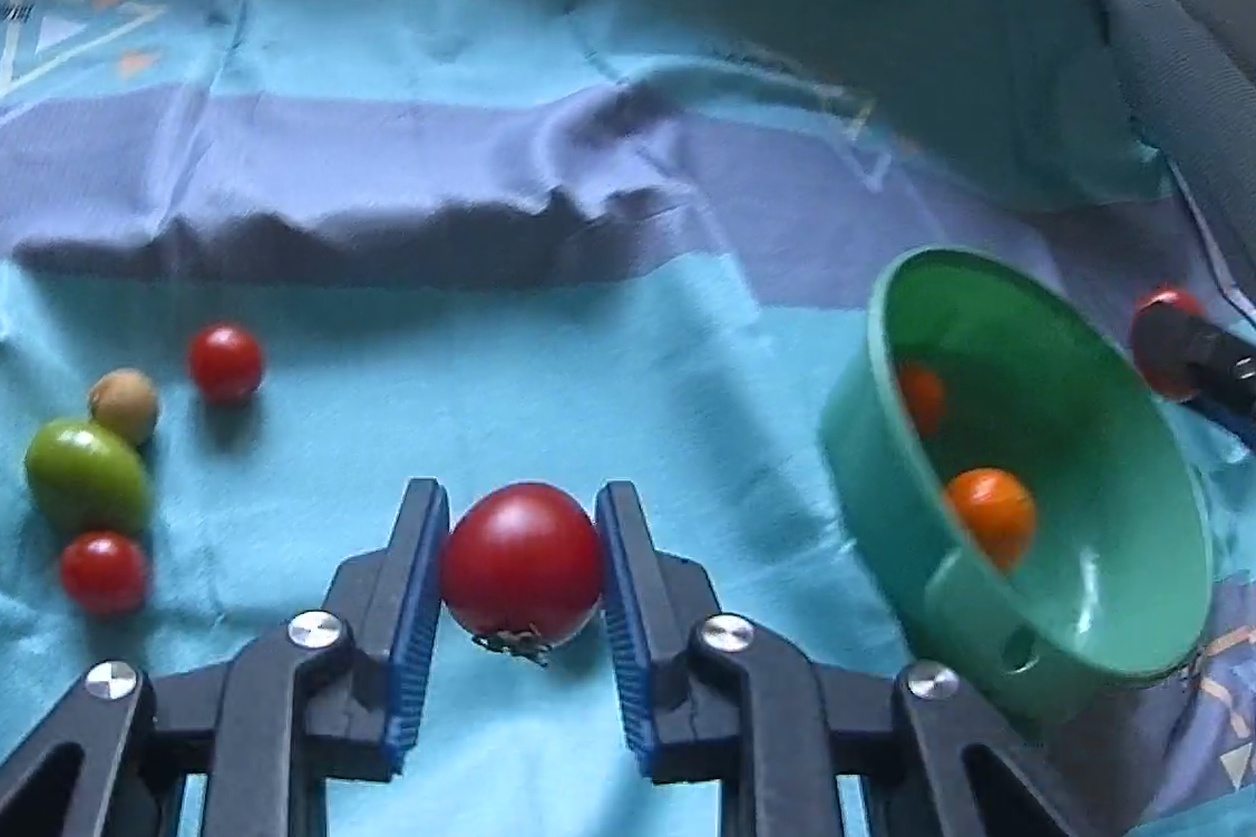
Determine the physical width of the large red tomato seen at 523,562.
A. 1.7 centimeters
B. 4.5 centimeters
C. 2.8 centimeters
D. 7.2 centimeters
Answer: C
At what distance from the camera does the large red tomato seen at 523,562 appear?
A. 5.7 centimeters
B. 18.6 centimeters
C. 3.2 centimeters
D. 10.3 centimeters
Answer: D
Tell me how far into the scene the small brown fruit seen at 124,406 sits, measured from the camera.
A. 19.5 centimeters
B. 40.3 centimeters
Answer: A
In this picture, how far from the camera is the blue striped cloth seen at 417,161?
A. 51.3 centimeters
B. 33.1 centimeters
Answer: B
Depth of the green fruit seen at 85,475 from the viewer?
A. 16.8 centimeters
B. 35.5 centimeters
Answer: A
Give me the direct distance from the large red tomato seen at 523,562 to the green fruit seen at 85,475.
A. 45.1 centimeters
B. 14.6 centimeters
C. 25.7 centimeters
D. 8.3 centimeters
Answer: B
